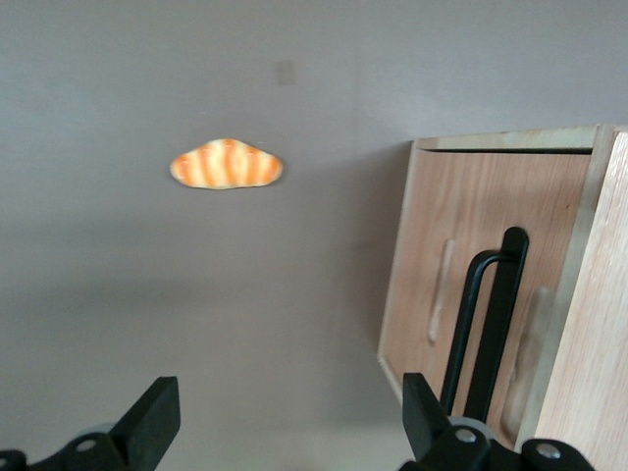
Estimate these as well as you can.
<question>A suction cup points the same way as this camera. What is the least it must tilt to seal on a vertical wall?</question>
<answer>Roughly 76 degrees.</answer>
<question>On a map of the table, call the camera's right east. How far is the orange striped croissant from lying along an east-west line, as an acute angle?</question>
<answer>Roughly 0 degrees.</answer>
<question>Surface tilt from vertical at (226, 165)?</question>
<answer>Roughly 82 degrees.</answer>
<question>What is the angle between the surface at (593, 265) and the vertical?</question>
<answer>Roughly 89 degrees.</answer>
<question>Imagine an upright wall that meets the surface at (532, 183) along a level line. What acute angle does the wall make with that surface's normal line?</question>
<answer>Roughly 90 degrees.</answer>
